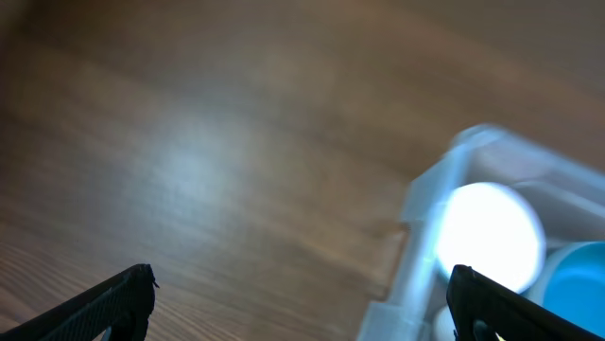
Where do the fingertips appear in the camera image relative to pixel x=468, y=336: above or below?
Above.

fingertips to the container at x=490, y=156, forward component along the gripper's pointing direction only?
21.4 cm.

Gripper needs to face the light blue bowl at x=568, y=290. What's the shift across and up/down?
Right by 31.5 cm, down by 21.3 cm.

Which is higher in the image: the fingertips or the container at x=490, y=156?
The container at x=490, y=156.

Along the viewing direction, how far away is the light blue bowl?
36.0 cm.

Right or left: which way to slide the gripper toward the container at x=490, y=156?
Right.

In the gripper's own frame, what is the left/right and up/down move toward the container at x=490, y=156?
Right by 19.0 cm, down by 5.1 cm.

